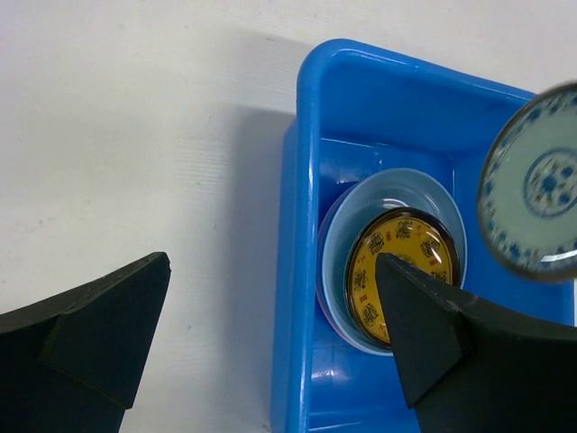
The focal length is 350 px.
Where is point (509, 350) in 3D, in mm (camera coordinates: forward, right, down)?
(62, 39, 23)

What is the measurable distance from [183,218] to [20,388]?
0.282 metres

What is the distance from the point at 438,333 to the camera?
0.090m

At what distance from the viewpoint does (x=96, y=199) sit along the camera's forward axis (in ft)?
1.029

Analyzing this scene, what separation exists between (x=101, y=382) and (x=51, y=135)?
28.8cm

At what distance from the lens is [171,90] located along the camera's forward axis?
1.123 feet

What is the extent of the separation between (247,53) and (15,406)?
14.71 inches

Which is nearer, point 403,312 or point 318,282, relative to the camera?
point 403,312

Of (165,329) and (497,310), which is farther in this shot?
(165,329)

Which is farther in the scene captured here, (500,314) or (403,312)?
(403,312)

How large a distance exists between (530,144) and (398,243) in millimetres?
161

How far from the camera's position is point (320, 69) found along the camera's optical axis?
0.262 metres

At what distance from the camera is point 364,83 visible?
30.2 cm

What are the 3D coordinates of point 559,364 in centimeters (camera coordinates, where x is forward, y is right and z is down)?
(5.2, 4.0, 2.1)

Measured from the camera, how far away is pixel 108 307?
9.7 centimetres

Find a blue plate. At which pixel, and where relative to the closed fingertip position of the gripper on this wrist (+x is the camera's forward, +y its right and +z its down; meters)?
(397, 190), offset (0.231, 0.121, -0.050)

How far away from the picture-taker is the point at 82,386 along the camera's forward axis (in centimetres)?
8.5

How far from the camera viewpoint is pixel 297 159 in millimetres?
257
